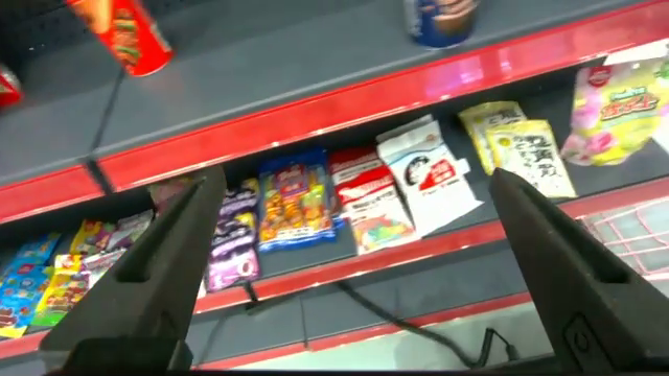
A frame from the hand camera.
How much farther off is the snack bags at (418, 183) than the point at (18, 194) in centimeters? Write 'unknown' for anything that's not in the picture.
30.2

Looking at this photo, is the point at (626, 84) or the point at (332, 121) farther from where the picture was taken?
point at (626, 84)

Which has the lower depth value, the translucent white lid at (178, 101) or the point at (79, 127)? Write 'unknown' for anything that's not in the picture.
unknown

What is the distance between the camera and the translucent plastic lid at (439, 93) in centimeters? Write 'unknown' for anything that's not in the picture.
unknown

